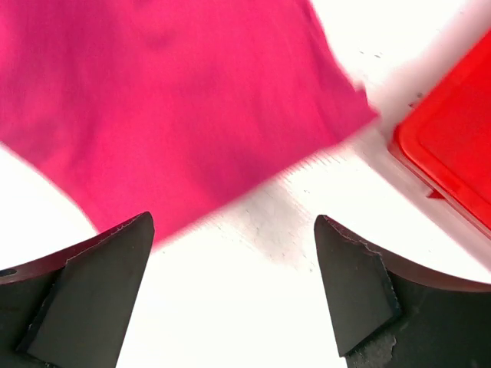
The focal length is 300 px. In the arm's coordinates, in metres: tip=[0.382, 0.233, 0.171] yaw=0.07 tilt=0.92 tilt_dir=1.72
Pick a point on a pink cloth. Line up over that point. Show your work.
Pink cloth: pixel (161, 107)
Where the gripper would land: (254, 210)
Error right in the image ≈ -0.090 m
Error up in the image ≈ 0.099 m
Image right, in the arm's axes = (cos(yaw), sin(yaw)) = (cos(0.07), sin(0.07)) = (0.998, 0.070)
Image up, in the arm's axes = (-sin(yaw), cos(yaw)) = (-0.070, 0.998)
Move = error right × image right + error up × image up = -0.090 × (0.998, 0.070) + 0.099 × (-0.070, 0.998) = (-0.097, 0.093) m
Goal = tip + move = (0.382, 0.233) + (-0.097, 0.093) = (0.285, 0.326) m
Distance to move = √((-0.097)² + 0.093²) = 0.134 m
Lined up before moving (within 0.02 m)? 0.134 ≥ 0.02, so no
